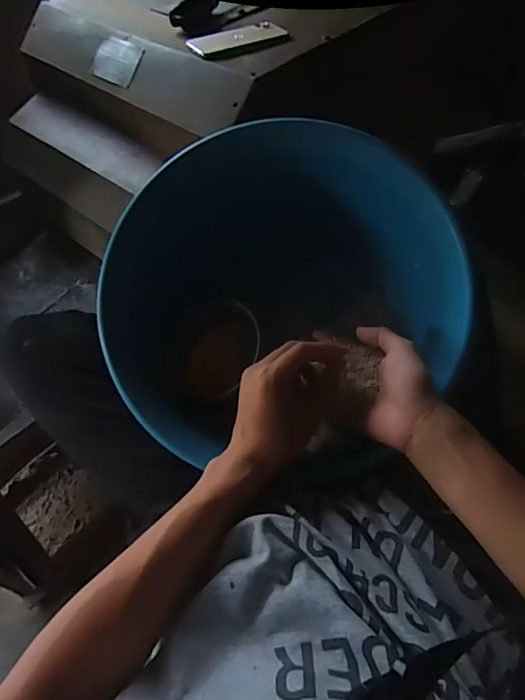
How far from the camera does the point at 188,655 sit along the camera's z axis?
34.1 cm

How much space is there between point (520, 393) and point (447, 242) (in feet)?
2.97

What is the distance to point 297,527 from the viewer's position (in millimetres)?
373

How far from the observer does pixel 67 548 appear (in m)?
0.92

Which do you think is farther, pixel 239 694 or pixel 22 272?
pixel 22 272

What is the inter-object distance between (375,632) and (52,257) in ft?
3.04

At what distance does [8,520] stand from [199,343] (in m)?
0.60

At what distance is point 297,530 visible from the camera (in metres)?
0.37

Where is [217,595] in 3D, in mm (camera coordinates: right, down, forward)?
(-35, 191, 361)

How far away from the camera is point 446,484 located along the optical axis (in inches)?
15.15

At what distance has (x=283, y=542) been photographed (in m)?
0.37

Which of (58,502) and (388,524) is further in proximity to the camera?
(58,502)

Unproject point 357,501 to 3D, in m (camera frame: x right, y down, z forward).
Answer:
(0.086, 0.136, 0.416)

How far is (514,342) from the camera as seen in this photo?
141.1 centimetres

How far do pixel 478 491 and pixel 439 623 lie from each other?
10.3 cm

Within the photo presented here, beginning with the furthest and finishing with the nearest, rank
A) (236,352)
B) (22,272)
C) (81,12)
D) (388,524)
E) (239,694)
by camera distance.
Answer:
1. (22,272)
2. (81,12)
3. (236,352)
4. (388,524)
5. (239,694)

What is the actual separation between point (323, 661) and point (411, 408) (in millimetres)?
205

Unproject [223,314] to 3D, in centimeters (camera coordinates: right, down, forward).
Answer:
(-4.5, -4.1, 53.5)

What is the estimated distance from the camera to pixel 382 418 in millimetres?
424

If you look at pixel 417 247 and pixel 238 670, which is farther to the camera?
pixel 417 247

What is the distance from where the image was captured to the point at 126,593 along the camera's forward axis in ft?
1.17

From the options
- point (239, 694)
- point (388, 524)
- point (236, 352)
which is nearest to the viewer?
point (239, 694)

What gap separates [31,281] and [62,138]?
1.043 ft
